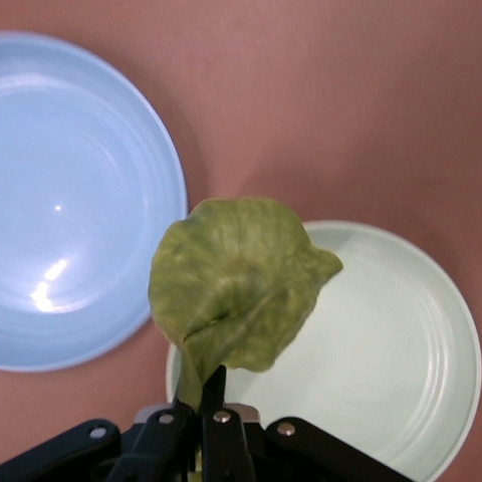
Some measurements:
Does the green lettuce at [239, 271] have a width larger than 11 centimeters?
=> No.
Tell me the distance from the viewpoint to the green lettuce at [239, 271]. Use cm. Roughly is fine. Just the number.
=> 14
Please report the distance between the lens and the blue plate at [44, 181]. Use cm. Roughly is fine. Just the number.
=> 24
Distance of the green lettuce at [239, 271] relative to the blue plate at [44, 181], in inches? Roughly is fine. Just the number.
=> 7
